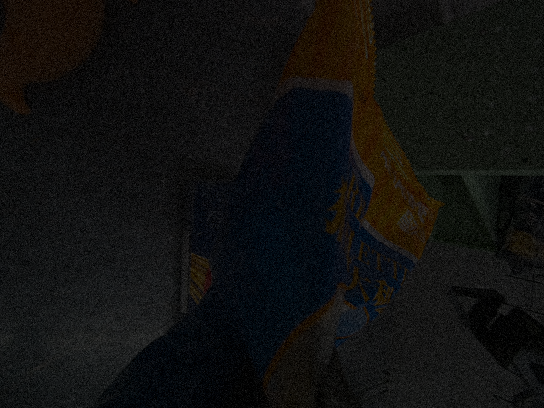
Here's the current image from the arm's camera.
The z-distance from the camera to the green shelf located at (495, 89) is 21 cm.
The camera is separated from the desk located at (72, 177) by 25 cm.
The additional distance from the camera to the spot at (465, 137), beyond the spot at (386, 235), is 7 cm.
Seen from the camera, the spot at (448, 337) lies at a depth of 70 cm.
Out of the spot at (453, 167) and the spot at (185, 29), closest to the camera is the spot at (453, 167).
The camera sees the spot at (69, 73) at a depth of 24 cm.
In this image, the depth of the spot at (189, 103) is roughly 31 cm.
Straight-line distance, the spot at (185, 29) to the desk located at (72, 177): 21 cm.
